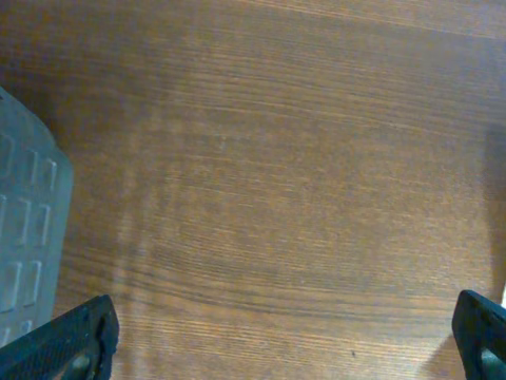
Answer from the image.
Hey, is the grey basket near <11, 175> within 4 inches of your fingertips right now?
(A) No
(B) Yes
(A) No

